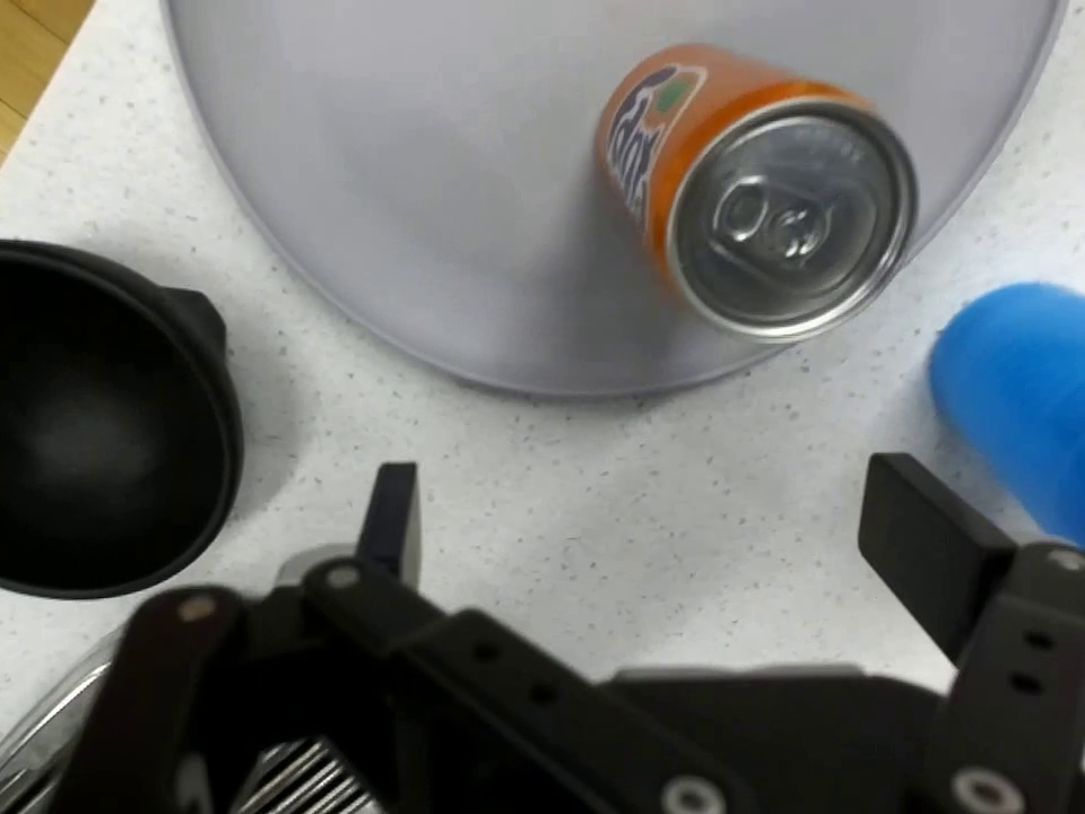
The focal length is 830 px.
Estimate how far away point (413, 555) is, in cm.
13.9
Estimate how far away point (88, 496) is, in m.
0.30
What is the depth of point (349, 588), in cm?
11.3
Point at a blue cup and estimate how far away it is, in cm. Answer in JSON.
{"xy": [1064, 374], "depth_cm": 24.1}
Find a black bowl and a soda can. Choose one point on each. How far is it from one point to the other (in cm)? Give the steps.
Black bowl: at (34, 403), depth ≈ 29.1 cm
Soda can: at (753, 156), depth ≈ 17.4 cm
Gap in the image plane ≈ 22.0 cm
Depth gap = 29.1 - 17.4 = 11.7 cm
Total distance = √(gap in the image plane² + depth gap²) = √(22.0² + 11.7²) = 24.9 cm
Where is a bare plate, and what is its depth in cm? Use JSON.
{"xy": [401, 111], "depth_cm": 26.6}
